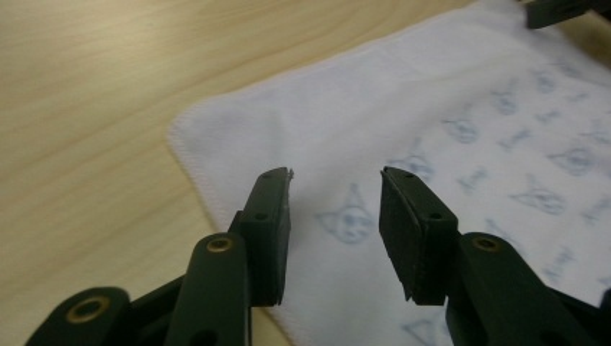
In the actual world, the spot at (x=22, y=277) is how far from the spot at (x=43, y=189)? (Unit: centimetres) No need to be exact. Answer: 4cm.
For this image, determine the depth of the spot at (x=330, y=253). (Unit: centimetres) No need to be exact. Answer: 14cm.
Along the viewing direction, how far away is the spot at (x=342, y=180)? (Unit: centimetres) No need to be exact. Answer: 16cm.
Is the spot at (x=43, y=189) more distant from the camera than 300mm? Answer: No.
